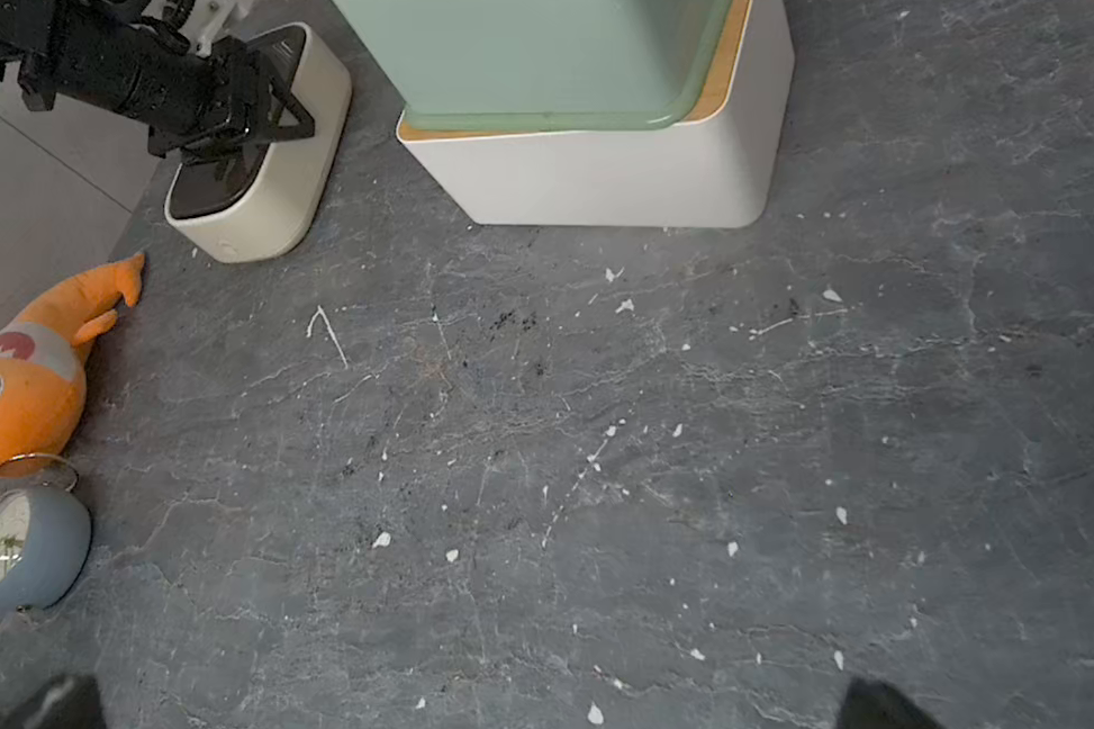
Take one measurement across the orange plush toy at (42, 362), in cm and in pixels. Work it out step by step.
Actual span ~ 9.0 cm
Edge pixels: (8, 325), (82, 406)
Apparent span = sqrt((82 - 8)**2 + (406 - 325)**2) = 110 px
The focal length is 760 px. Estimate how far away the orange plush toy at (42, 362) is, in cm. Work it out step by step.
Distance = focal length * actual span / apparent span = 760 * 9.0 / 110 = 62.2 cm
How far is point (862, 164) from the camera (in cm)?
41.1
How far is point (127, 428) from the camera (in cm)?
63.5
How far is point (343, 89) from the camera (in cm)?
66.1
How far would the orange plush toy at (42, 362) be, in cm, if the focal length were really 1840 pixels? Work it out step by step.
Distance = focal length * actual span / apparent span = 1840 * 9.0 / 110 = 150.5 cm
